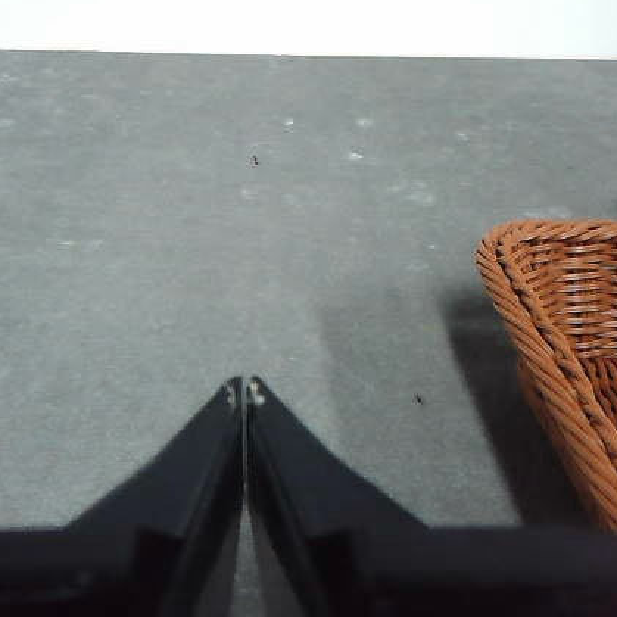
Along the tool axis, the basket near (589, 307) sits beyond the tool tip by 0.164 metres.
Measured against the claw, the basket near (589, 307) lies right.
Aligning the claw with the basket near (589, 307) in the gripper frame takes 0.156 metres right and 0.053 metres down.
